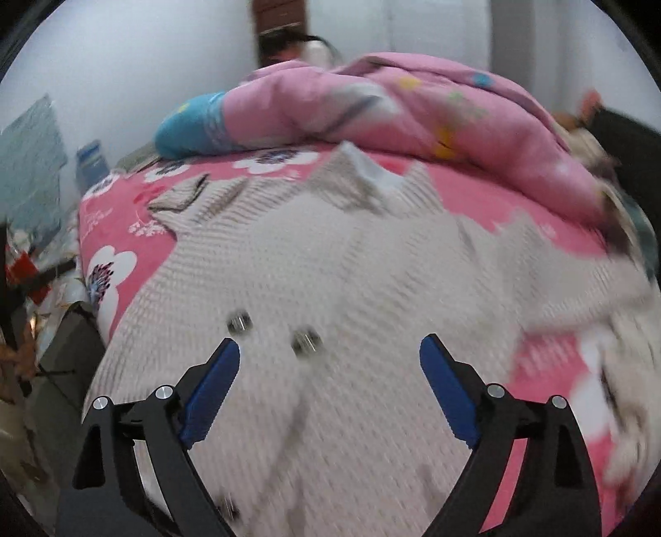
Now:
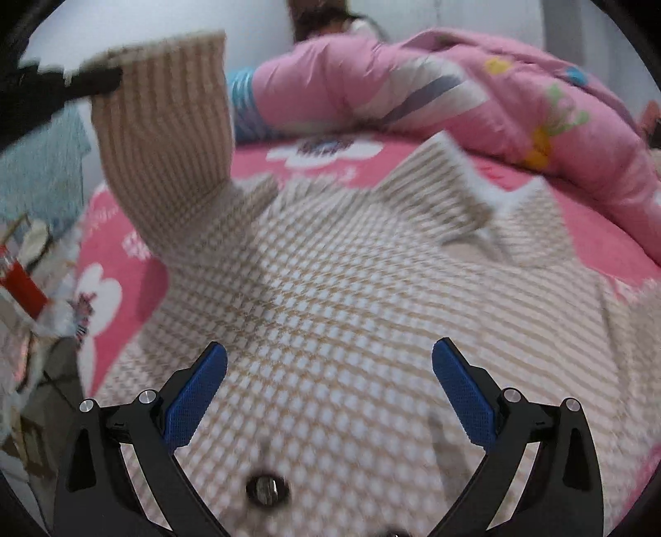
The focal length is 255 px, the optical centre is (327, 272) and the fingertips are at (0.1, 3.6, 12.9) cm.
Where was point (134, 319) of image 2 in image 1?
[147, 271]
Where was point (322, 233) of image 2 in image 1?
[271, 210]
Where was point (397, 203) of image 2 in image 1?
[320, 189]
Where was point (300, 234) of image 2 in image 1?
[257, 210]
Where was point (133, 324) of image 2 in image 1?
[146, 275]
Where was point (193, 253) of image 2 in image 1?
[194, 224]
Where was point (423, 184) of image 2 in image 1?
[336, 176]
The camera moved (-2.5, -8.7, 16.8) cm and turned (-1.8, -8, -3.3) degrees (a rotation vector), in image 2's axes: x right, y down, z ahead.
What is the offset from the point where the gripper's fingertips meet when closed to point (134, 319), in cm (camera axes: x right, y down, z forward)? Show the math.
In image 1: (147, 271)
Lens distortion: too large to triangulate
Depth by eye: about 22.3 cm
Right of the camera: about -21.8 cm
Down from the camera: about 5.3 cm
Offset = (right, down, depth) - fingertips = (-21.8, 5.3, 22.3) - (0.1, 3.6, 12.9) = (-21.9, 1.7, 9.4) cm
Between the fingers? no
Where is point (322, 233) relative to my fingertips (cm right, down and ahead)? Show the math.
In image 1: (271, 210)
Lens distortion: too large to triangulate
Depth by eye: about 25.7 cm
Right of the camera = (x - centre x) * depth / focal length = (322 - 327) * 25.7 / 255 = -0.5 cm
Down from the camera = (y - centre y) * depth / focal length = (233 - 272) * 25.7 / 255 = -3.9 cm
Offset = (right, down, depth) - fingertips = (-0.5, -3.9, 25.7) - (0.1, 3.6, 12.9) = (-0.6, -7.5, 12.8) cm
Between the fingers? no
